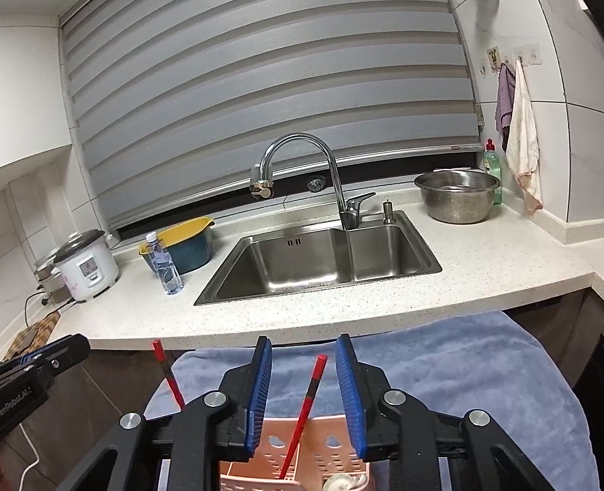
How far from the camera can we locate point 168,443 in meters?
0.060

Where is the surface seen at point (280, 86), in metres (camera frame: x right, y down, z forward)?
(-0.076, -0.562, 0.888)

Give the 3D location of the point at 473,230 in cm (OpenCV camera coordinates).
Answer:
(46.4, -5.1, 67.1)

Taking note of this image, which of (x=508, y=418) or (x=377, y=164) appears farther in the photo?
(x=377, y=164)

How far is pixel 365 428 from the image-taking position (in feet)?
0.216

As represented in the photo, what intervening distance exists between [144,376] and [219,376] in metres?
0.345

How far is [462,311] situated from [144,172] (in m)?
1.212

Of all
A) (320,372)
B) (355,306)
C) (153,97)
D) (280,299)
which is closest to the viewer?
(320,372)

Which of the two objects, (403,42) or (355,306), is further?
(403,42)

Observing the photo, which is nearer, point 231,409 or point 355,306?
point 231,409

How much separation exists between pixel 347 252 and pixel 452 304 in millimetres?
499

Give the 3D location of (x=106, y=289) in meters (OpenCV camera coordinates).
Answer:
(-0.770, 0.151, 0.916)

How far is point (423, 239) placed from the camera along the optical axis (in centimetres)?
69.5

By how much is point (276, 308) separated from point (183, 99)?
88.1cm

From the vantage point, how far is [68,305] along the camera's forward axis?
877 mm

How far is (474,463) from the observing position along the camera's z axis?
4.5cm

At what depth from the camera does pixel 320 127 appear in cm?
93.6

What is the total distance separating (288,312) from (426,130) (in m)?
0.805

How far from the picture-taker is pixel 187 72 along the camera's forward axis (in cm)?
87.4

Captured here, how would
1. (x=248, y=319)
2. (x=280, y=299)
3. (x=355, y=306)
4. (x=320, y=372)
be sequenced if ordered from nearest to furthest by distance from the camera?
(x=320, y=372), (x=355, y=306), (x=248, y=319), (x=280, y=299)

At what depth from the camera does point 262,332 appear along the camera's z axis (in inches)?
19.80

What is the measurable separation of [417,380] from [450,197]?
534 millimetres

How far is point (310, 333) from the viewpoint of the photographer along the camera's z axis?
49.1cm
